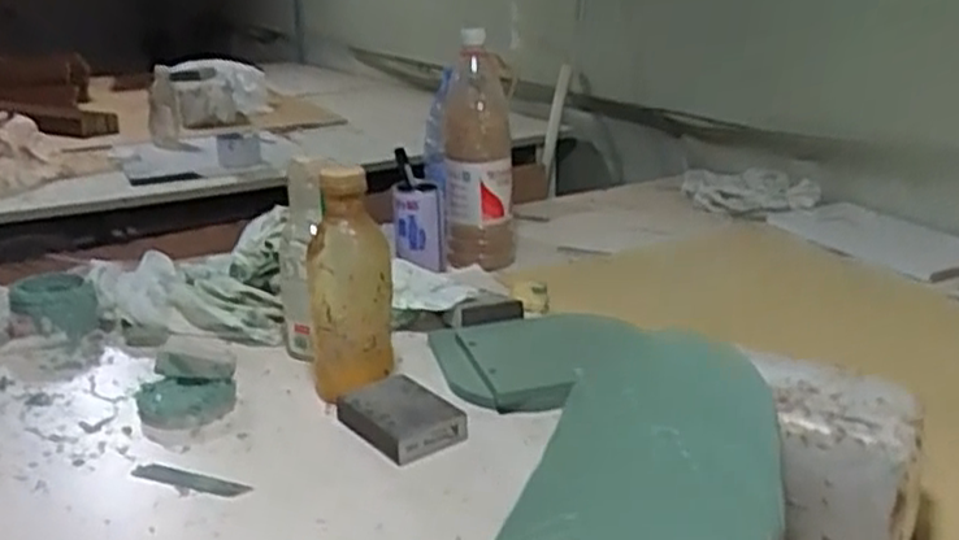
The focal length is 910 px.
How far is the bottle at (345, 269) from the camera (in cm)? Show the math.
Endpoints: (346, 165), (352, 390)
Real span ≈ 20.0 cm
Span in pixels = √((352 - 346)² + (390 - 165)²) = 225 px
Distance = focal length × real span / span in pixels = 910 × 20.0 / 225 = 80.9 cm
